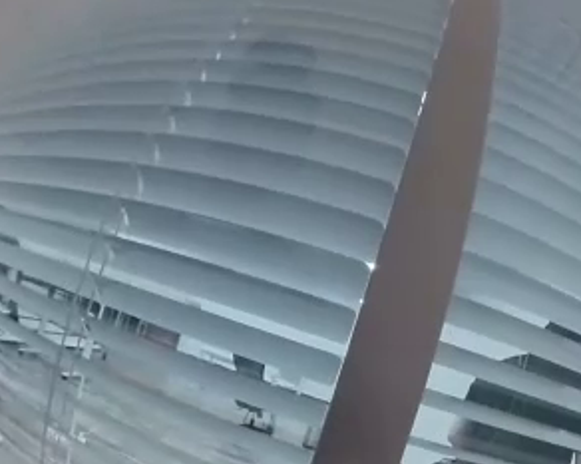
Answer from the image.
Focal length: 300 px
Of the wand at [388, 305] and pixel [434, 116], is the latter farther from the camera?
yes
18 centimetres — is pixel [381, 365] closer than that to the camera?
yes
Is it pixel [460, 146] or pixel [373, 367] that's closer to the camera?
The nearer to the camera, of pixel [460, 146] and pixel [373, 367], is pixel [373, 367].
